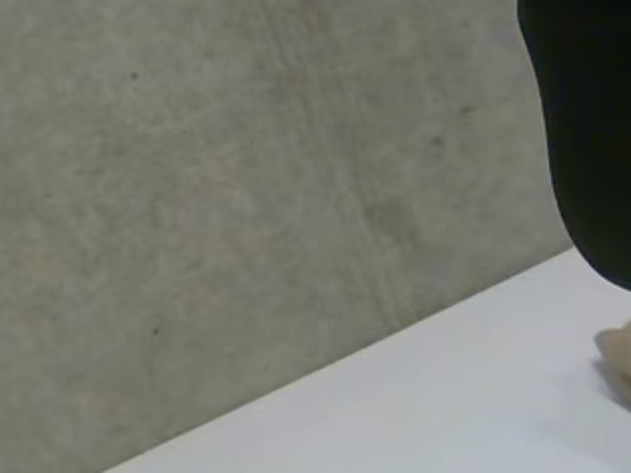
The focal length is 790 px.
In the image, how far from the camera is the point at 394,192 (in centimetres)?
74.3

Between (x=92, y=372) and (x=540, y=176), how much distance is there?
1.501ft

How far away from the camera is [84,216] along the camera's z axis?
660mm

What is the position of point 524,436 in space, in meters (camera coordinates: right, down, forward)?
(0.137, 0.133, 0.567)

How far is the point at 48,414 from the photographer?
68.7cm

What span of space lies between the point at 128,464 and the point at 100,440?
0.109 feet

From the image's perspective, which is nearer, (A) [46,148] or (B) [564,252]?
(A) [46,148]

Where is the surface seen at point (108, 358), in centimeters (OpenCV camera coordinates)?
(-18.5, 10.9, 69.3)

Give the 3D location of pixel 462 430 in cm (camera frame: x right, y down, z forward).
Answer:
(10.2, 13.8, 59.6)

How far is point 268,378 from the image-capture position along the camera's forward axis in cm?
74.2

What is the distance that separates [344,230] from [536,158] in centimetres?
19.9

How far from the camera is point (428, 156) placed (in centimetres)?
74.6

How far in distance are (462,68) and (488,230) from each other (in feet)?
0.512

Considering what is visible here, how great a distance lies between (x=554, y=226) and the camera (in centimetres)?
80.0

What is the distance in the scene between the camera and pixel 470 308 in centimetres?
76.0

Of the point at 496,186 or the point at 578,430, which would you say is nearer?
the point at 578,430

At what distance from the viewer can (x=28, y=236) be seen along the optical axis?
649 millimetres

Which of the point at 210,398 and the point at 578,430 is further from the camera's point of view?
the point at 210,398

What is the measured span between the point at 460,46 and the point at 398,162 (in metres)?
0.120

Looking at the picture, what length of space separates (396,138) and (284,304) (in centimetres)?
18.3

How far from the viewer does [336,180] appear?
28.50 inches
